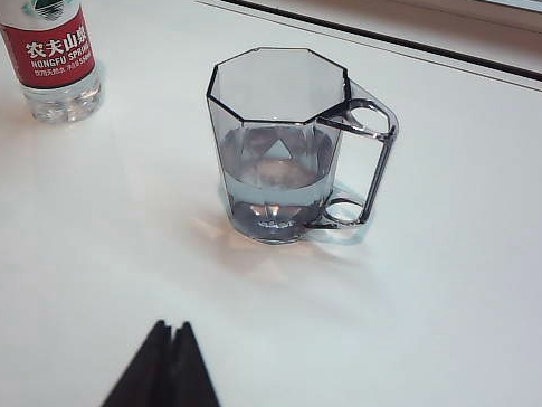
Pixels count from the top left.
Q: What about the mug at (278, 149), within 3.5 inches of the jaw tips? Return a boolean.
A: false
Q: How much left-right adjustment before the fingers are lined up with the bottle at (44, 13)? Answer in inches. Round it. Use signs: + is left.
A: 5
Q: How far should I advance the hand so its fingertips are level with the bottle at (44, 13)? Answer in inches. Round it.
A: 12
